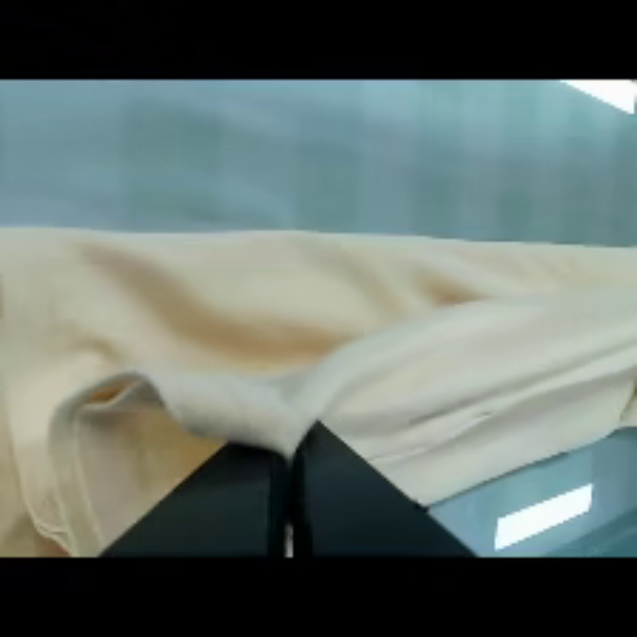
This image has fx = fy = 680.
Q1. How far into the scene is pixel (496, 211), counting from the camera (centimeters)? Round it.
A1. 39 centimeters

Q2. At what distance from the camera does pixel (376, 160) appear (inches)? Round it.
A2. 13 inches

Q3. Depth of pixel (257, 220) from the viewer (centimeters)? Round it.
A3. 28 centimeters

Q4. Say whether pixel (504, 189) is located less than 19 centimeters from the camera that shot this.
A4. No

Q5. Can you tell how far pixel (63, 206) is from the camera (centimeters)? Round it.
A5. 22 centimeters

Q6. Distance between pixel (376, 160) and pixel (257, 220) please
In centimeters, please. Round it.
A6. 8 centimeters

